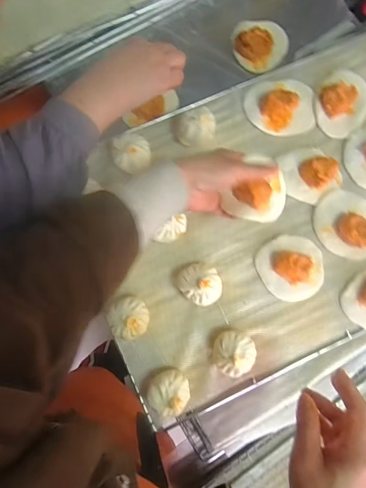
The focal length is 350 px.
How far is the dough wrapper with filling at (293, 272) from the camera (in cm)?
47.9
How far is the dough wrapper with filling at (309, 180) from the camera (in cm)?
49.5
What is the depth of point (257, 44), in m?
0.554
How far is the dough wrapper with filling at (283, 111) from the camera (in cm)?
49.4
